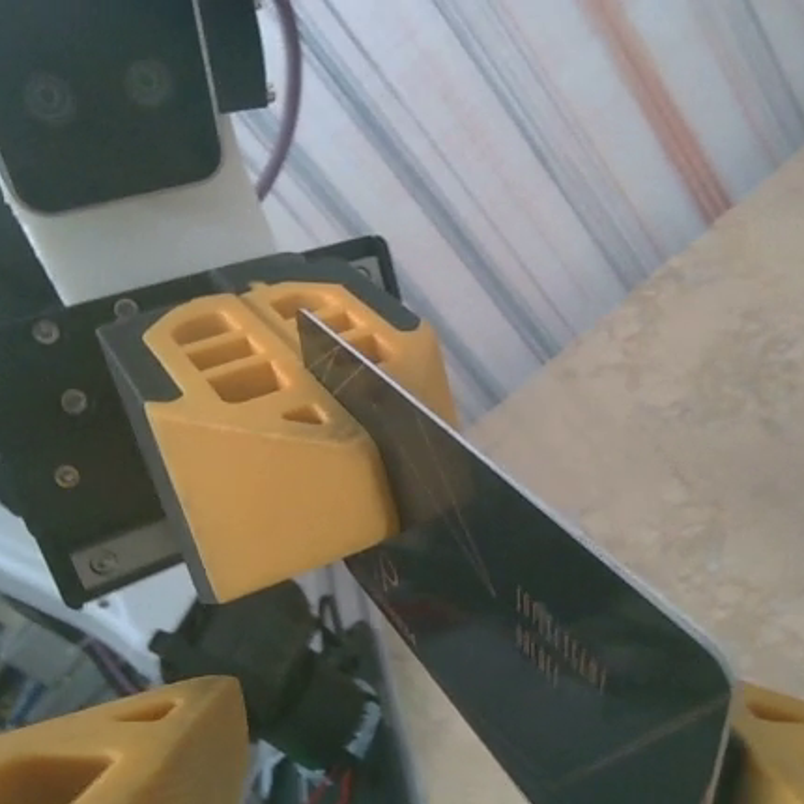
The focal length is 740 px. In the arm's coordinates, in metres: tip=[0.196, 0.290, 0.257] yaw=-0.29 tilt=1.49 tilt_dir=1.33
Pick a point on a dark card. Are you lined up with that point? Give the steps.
Dark card: pixel (552, 657)
Spot straight below the gripper: (464, 712)
Error right in the picture ≈ 0.018 m
Error up in the picture ≈ -0.007 m (as if seen from straight overhead; perspective puts the point's pixel above the landing spot)
Picture right, in the arm's axes = (cos(yaw), sin(yaw)) = (cos(-0.29), sin(-0.29)) = (0.958, -0.286)
Picture up, in the arm's axes = (-sin(yaw), cos(yaw)) = (0.286, 0.958)
Move = error right × picture right + error up × picture up = 0.018 × (0.958, -0.286) + (-0.007) × (0.286, 0.958) = (0.015, -0.012) m
New position = tip + move = (0.196, 0.290) + (0.015, -0.012) = (0.211, 0.278) m
Distance to move = √(0.015² + (-0.012)²) = 0.019 m
Lined up (within 0.02 m)? 0.019 < 0.02, so yes
